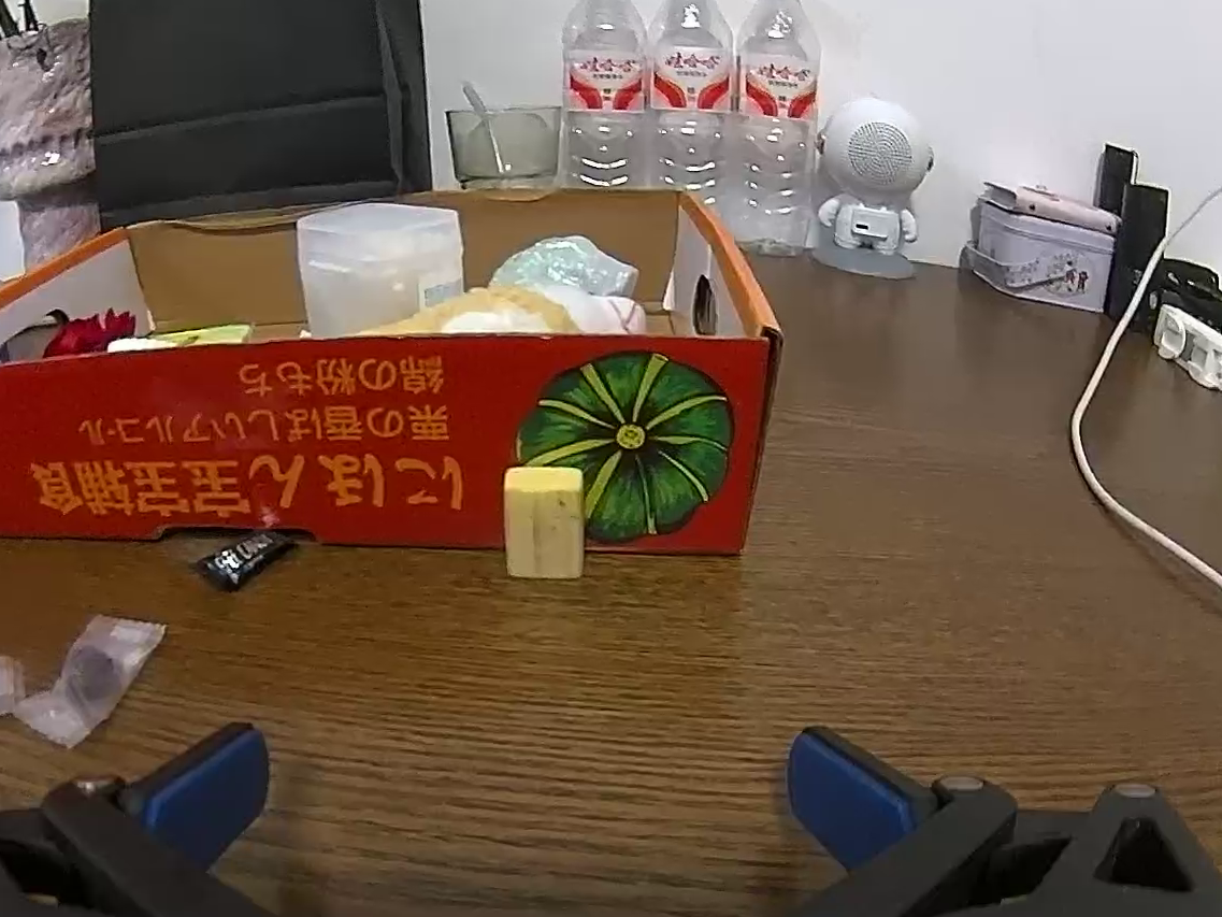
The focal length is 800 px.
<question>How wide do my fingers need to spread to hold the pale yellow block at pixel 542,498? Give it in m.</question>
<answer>About 0.022 metres, judging by the image.</answer>
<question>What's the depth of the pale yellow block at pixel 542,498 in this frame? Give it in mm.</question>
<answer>The camera is 215 millimetres from the pale yellow block at pixel 542,498.</answer>
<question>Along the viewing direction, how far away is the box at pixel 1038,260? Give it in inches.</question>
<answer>About 19.1 inches from the camera.</answer>
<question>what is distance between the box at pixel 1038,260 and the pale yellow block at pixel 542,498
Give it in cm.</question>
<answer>The distance is about 50.4 centimetres.</answer>
